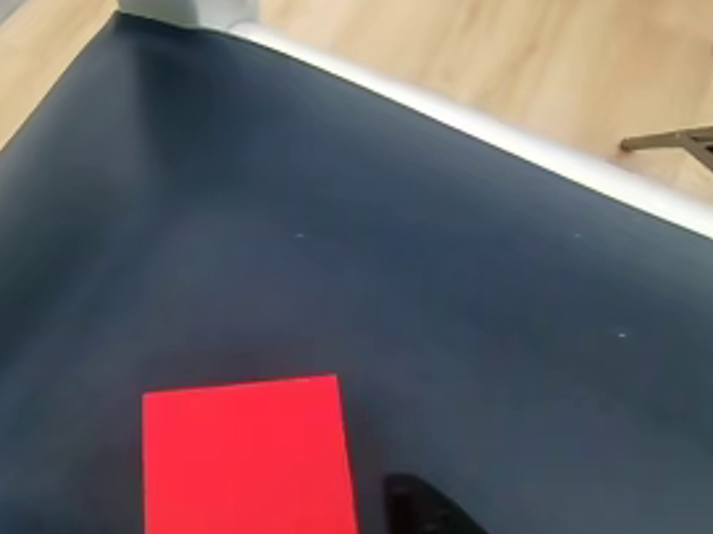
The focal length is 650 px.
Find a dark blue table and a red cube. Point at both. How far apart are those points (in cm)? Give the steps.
Dark blue table: pixel (635, 345), depth ≈ 12.7 cm
Red cube: pixel (251, 490), depth ≈ 9.2 cm
Gap across the image ≈ 7.7 cm
Depth gap = 12.7 − 9.2 = 3.5 cm
Total distance = √(gap across the image² + depth gap²) = √(7.7² + 3.5²) = 8.5 cm
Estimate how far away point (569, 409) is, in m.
0.12
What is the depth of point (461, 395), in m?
0.12
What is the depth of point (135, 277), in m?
0.14
